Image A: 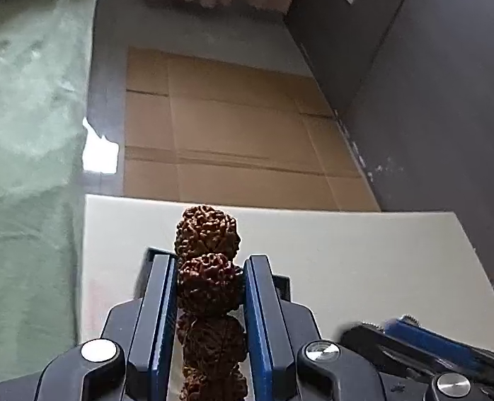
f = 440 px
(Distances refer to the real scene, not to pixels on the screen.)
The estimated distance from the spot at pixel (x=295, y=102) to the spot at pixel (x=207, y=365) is 1303 millimeters.
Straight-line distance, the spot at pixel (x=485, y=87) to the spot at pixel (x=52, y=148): 846 millimeters.
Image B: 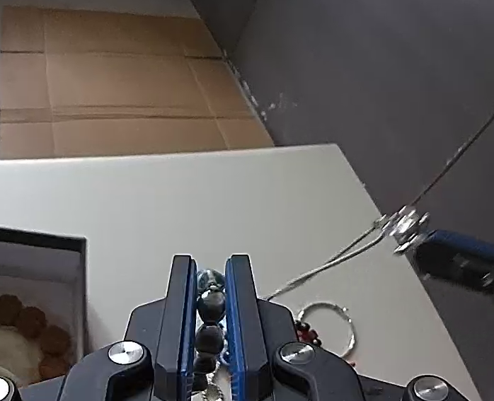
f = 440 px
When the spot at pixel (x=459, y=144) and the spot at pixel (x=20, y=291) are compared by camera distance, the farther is the spot at pixel (x=459, y=144).
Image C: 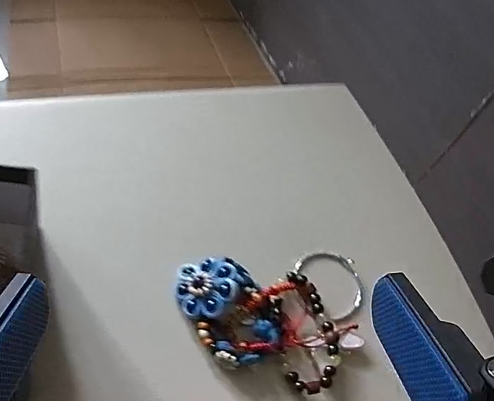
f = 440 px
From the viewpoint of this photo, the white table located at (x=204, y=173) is 302 millimeters away.
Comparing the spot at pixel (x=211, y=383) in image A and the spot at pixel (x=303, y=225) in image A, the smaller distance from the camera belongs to the spot at pixel (x=211, y=383) in image A.
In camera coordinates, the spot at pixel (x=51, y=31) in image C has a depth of 950 millimeters.
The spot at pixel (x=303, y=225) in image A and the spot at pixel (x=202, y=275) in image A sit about 306 millimeters from each other.
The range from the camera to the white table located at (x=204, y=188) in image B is 360 millimeters.
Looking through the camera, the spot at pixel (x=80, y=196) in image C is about 259 millimeters away.
